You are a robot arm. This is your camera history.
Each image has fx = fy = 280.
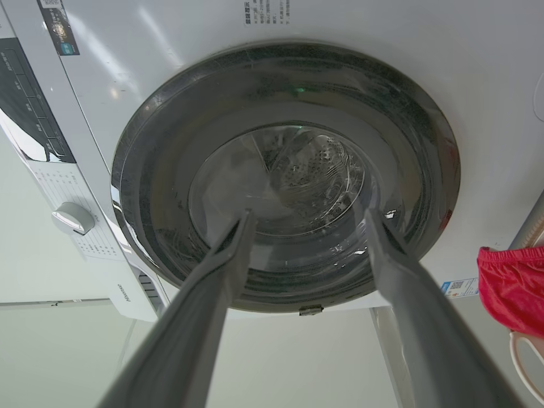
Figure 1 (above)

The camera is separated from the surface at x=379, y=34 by 31 cm.
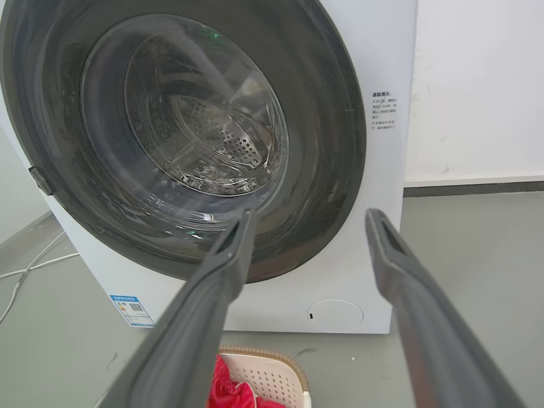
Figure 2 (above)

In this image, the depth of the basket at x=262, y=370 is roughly 48 cm.
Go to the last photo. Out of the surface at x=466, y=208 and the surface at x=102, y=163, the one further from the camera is the surface at x=466, y=208.
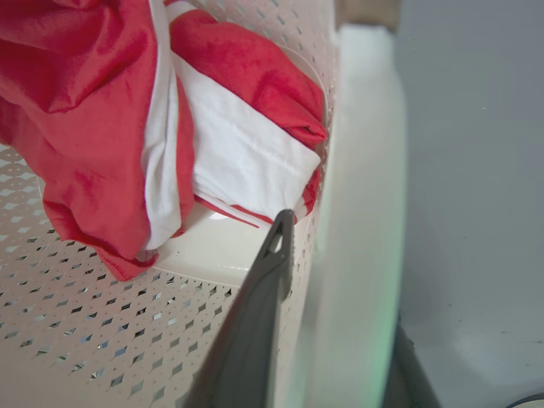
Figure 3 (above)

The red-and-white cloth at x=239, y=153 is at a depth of 17 cm.
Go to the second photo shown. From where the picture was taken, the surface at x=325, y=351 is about 60 cm away.
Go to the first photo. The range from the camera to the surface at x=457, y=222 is 48 cm.
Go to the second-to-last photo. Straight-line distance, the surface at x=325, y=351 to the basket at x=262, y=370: 18 cm.
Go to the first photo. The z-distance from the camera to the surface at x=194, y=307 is 8 cm.
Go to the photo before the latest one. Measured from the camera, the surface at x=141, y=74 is 42 cm away.
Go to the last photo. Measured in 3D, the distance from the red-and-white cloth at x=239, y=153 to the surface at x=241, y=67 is 5 cm.
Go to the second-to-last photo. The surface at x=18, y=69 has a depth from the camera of 39 cm.
